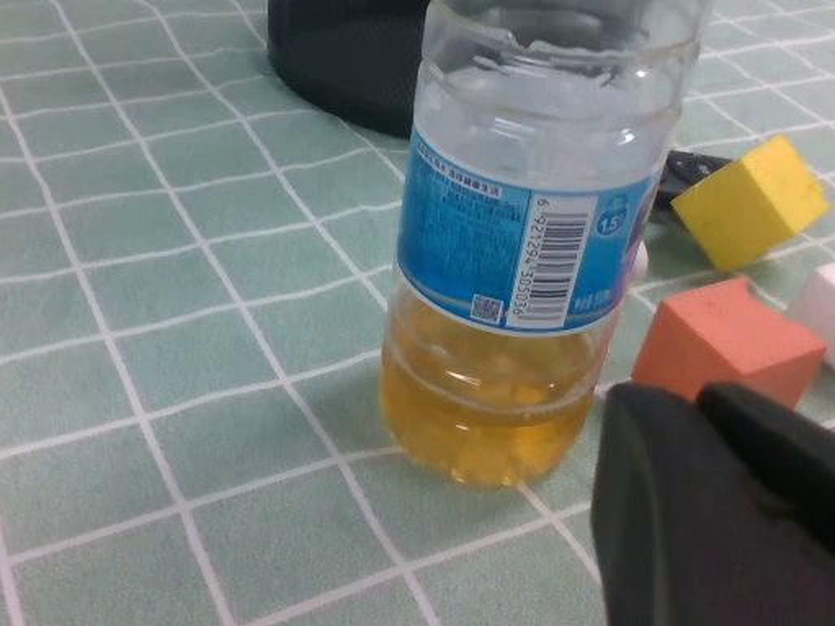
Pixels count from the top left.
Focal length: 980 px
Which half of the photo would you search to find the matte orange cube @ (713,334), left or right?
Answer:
right
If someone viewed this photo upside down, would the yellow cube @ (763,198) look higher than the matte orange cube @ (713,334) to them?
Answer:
no
